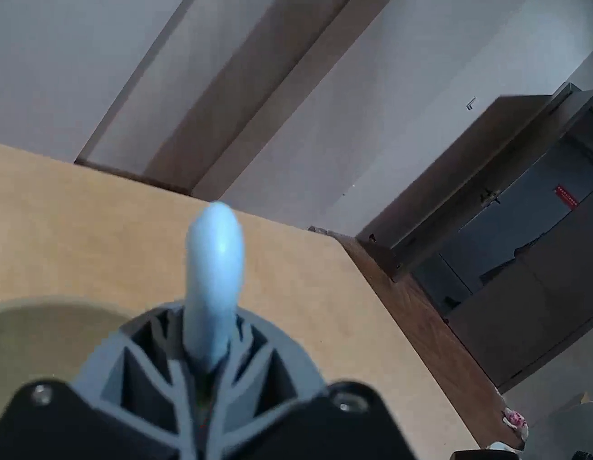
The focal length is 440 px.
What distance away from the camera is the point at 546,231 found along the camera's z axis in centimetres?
382.3

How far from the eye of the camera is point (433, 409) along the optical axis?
698mm

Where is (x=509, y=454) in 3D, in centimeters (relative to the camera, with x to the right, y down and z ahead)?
(11.9, 12.3, 24.8)

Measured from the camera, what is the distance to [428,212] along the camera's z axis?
4.297 meters

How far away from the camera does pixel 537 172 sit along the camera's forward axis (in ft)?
12.955

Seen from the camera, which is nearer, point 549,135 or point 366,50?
point 366,50

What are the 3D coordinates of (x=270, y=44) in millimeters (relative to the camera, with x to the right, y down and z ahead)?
(-94, -805, 1864)

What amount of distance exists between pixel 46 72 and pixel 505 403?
4.080 meters

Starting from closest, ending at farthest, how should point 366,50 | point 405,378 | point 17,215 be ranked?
1. point 17,215
2. point 405,378
3. point 366,50

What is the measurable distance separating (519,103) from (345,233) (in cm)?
178.1

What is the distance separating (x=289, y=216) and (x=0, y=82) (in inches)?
68.90

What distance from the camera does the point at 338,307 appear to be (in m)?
0.701

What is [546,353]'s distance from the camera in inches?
144.80

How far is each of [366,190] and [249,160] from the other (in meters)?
1.551

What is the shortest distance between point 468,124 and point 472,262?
1286 millimetres

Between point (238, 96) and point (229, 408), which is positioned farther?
point (238, 96)

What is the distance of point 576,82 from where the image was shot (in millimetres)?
3789

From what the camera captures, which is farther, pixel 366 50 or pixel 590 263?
pixel 590 263

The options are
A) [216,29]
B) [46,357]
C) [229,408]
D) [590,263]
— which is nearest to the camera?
[229,408]

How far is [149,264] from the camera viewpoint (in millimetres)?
443

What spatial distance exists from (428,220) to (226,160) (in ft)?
8.677

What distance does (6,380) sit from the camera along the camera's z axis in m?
0.200

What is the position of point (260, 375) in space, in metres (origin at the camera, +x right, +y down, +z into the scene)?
(-0.007, 0.031, 0.096)
